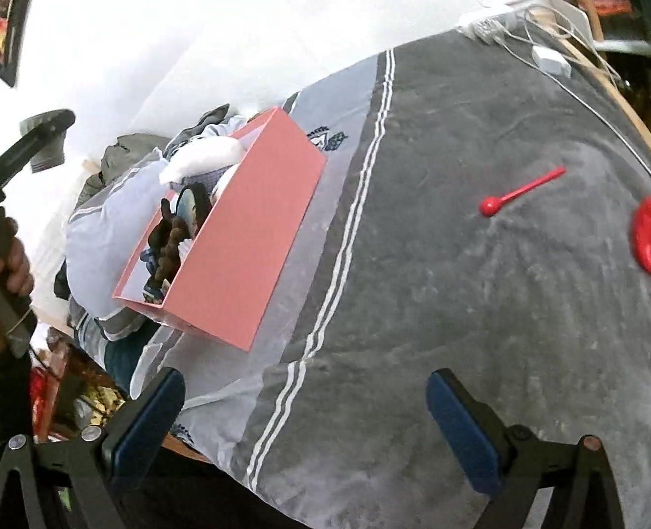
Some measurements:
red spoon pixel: x=490, y=206
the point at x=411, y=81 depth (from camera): 17.3 inches
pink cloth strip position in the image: no pink cloth strip visible
